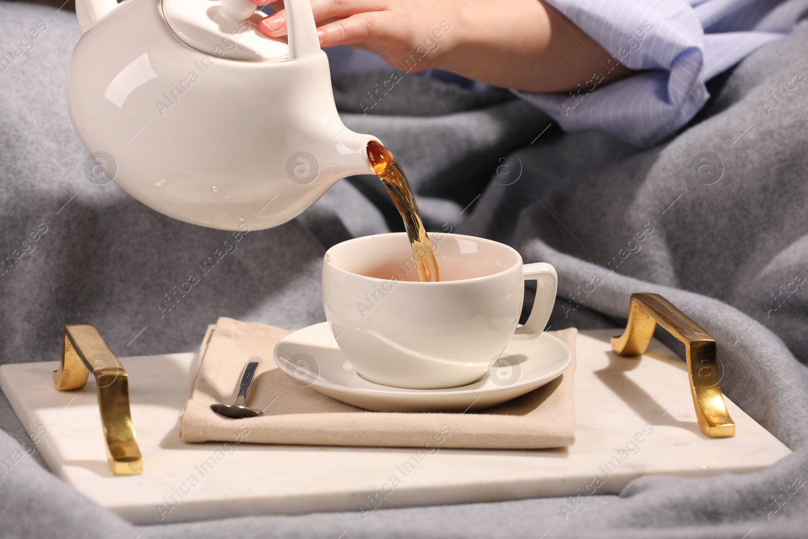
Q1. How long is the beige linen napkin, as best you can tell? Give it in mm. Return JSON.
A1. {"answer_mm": 190}

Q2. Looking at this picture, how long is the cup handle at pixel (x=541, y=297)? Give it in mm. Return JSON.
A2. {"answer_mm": 42}

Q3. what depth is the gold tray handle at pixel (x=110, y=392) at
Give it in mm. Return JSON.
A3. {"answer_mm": 529}

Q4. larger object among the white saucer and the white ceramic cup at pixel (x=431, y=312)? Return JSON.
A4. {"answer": "white saucer"}

